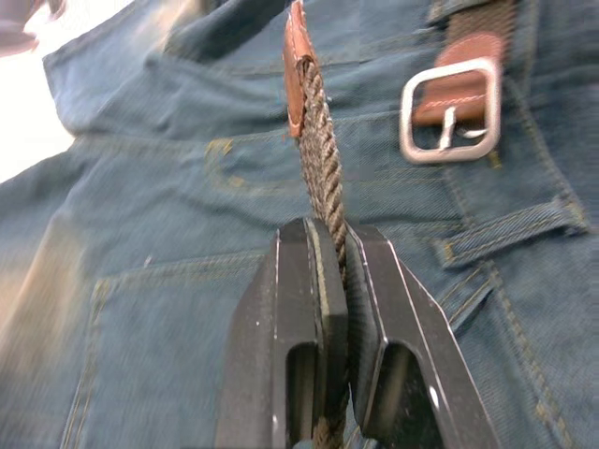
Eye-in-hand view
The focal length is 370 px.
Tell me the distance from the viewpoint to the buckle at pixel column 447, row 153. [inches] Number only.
6.7
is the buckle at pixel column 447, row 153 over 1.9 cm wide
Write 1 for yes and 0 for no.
1
